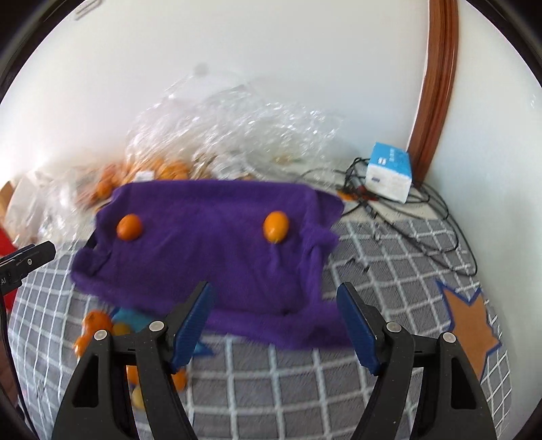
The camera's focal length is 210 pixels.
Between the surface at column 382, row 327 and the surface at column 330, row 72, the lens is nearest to the surface at column 382, row 327.
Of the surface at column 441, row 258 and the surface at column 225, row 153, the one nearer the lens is the surface at column 441, row 258.
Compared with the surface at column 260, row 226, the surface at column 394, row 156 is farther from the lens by 2.5 inches.
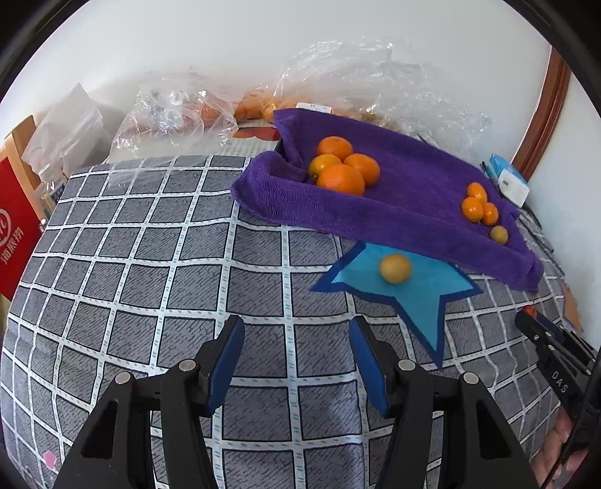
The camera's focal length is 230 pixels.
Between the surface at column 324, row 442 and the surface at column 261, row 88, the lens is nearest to the surface at column 324, row 442.
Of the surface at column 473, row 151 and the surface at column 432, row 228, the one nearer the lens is the surface at column 432, row 228.
